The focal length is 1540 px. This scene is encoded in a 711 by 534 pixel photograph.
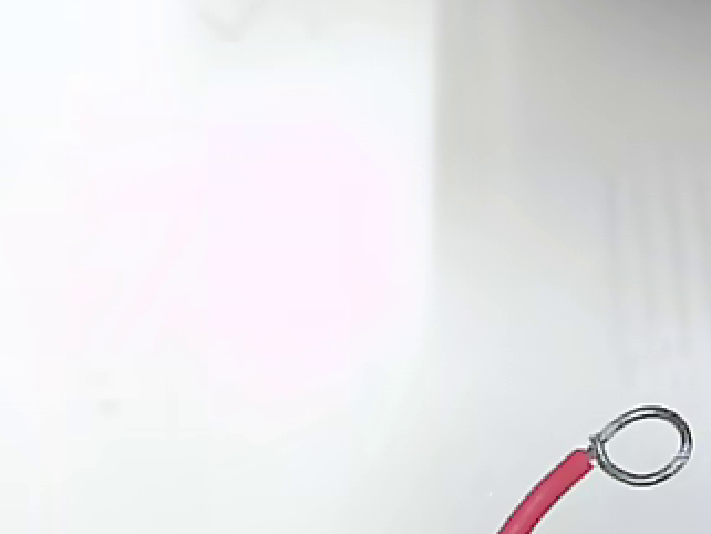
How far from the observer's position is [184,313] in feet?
0.84

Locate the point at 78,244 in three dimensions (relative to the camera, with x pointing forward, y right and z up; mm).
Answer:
(266, -49, 4)

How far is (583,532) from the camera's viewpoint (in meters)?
0.23

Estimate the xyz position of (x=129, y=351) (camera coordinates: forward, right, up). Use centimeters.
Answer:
(25.6, -3.8, -1.4)

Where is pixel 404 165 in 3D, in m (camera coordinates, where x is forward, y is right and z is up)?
(0.262, 0.008, 0.017)

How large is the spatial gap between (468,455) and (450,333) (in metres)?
0.02

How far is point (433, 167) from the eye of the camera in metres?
0.26

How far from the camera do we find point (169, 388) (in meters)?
0.25

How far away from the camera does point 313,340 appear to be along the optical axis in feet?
0.83

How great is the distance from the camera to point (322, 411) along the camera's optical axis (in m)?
0.25

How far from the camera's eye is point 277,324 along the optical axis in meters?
0.25

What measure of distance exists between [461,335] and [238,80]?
6.5 cm

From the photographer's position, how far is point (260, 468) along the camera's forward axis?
0.24 meters

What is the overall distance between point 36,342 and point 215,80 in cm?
5.8

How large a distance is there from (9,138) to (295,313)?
0.07 meters

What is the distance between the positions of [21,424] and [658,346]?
0.351ft

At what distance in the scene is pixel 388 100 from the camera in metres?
0.27

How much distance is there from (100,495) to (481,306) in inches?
2.74
